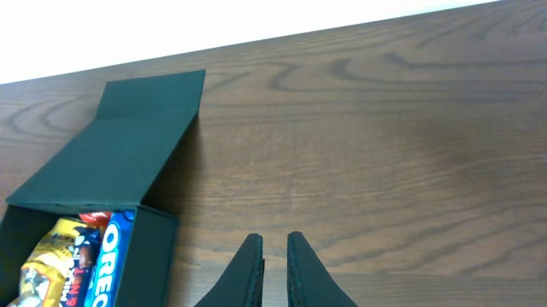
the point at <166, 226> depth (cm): 34.2
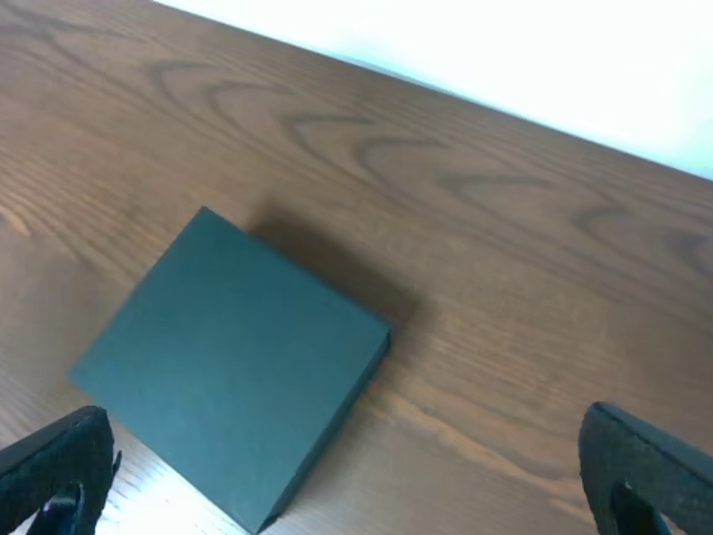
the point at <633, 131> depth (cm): 50.4
